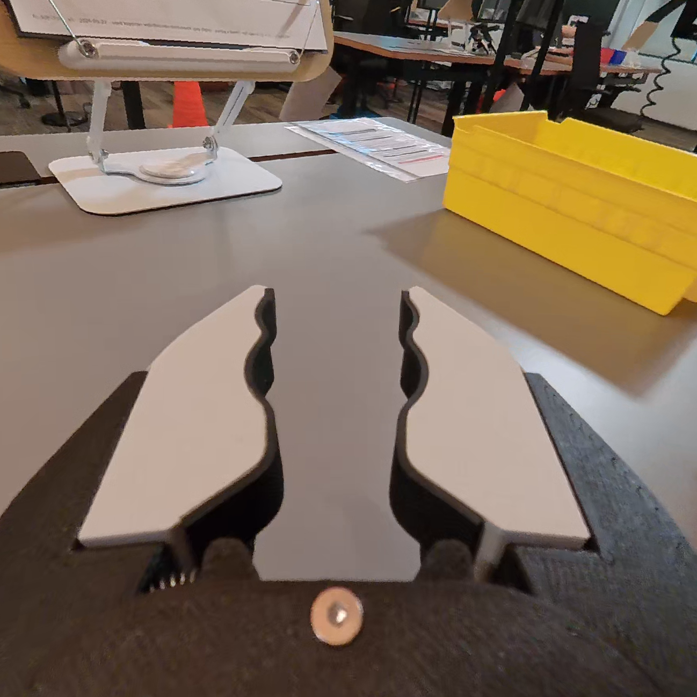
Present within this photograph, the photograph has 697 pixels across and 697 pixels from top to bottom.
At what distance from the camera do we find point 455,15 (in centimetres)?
232.3

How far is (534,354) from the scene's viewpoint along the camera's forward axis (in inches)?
13.02

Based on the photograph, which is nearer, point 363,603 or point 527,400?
point 363,603

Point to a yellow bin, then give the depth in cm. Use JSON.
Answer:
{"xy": [610, 219], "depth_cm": 38.8}

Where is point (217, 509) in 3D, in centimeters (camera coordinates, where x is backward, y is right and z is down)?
(-6.7, -2.0, 2.4)

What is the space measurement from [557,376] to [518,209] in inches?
8.65

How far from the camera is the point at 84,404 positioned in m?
0.240

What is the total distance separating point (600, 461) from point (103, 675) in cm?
7.5

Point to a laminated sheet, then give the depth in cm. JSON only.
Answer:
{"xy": [376, 140], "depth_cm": 74.3}

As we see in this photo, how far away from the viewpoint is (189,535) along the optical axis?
0.213 ft

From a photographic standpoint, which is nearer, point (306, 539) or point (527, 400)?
point (527, 400)

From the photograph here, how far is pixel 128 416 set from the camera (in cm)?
8.2

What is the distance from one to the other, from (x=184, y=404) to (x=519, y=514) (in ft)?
0.203

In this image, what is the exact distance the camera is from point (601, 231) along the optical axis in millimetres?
400

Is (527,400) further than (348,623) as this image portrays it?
Yes

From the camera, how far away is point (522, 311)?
375 millimetres

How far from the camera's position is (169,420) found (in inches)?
3.21

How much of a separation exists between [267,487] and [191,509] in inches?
0.49

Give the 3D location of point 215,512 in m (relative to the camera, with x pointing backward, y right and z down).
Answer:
(-0.067, -0.020, 0.024)
